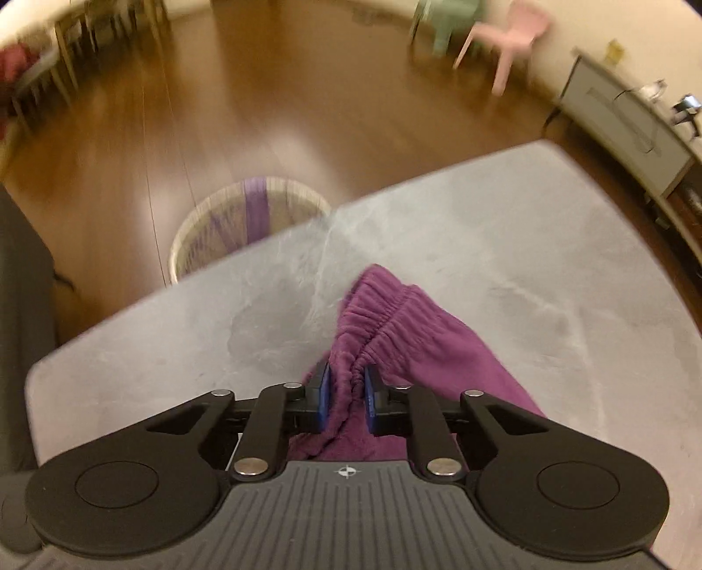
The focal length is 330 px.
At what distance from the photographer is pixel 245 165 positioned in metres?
1.00

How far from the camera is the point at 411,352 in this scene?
159 mm

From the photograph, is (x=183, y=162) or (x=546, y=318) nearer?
(x=546, y=318)

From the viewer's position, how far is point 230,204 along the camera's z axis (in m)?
0.53

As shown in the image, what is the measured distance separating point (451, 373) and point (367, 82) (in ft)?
4.95

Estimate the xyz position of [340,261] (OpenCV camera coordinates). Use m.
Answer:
(-0.007, -0.027, 0.261)

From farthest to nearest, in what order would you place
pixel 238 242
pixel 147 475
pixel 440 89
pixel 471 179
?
pixel 440 89
pixel 238 242
pixel 471 179
pixel 147 475

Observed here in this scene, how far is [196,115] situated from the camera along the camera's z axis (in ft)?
3.81

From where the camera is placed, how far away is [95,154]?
109.4cm

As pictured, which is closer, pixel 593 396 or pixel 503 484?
pixel 503 484

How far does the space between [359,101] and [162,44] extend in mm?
2188

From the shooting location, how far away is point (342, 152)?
3.373ft

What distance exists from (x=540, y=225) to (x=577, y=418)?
0.19 metres

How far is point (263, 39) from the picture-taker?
1608 mm

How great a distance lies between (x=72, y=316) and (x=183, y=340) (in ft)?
2.98

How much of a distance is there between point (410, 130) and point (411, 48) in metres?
0.95

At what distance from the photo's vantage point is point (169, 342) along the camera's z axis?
0.23 m

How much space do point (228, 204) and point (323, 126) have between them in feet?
2.43

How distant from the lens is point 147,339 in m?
0.23

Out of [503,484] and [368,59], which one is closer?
[503,484]

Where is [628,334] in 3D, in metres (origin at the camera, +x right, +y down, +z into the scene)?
(0.273, 0.039, 0.232)

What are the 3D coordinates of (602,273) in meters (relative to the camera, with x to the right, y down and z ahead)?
(0.259, -0.022, 0.264)

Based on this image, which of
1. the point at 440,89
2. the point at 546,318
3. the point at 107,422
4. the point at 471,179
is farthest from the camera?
the point at 440,89
